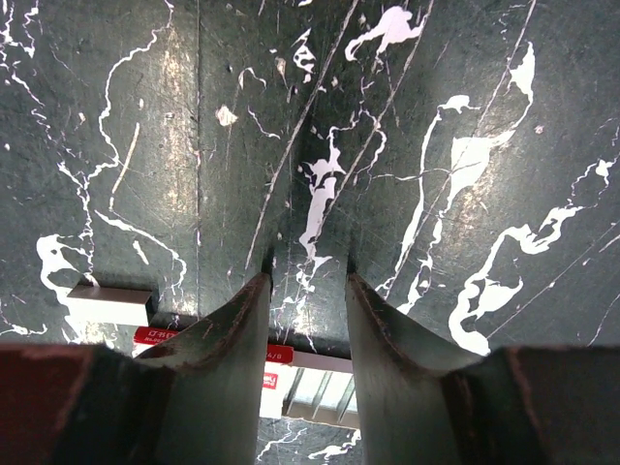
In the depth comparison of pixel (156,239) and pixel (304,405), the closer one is pixel (156,239).
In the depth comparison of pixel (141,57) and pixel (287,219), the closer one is pixel (141,57).
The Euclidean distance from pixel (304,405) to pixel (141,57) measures 16.2 cm.
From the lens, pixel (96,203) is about 13.6 cm away.
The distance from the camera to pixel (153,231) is 14.2 cm.
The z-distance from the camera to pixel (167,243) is 14.4 cm.
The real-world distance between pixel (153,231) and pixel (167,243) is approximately 0.7 cm.
